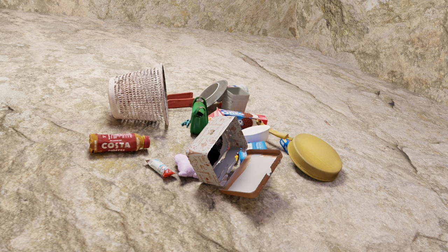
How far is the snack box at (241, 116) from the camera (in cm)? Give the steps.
Edge pixels: (210, 115), (267, 124)
True size across the view ≈ 23.5 cm
Size in pixels = √((267 − 210)² + (124 − 115)²) = 58 px
Focal length ≈ 320 px
Depth = focal length × true size / size in pixels = 320 × 23.5 / 58 = 129.7 cm
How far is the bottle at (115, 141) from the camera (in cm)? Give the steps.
Edge pixels: (89, 143), (150, 142)
True size across the view ≈ 18.5 cm
Size in pixels = √((150 − 89)² + (143 − 142)²) = 61 px
Depth = focal length × true size / size in pixels = 320 × 18.5 / 61 = 97.0 cm
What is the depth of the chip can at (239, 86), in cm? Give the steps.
Edge pixels: (217, 100), (248, 89)
True size across the view ≈ 15.5 cm
Size in pixels = √((248 − 217)² + (100 − 89)²) = 33 px
Depth = focal length × true size / size in pixels = 320 × 15.5 / 33 = 150.3 cm
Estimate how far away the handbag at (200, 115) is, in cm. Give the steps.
Edge pixels: (202, 97), (196, 135)
True size across the view ≈ 14.4 cm
Size in pixels = √((202 − 196)² + (135 − 97)²) = 38 px
Depth = focal length × true size / size in pixels = 320 × 14.4 / 38 = 121.3 cm
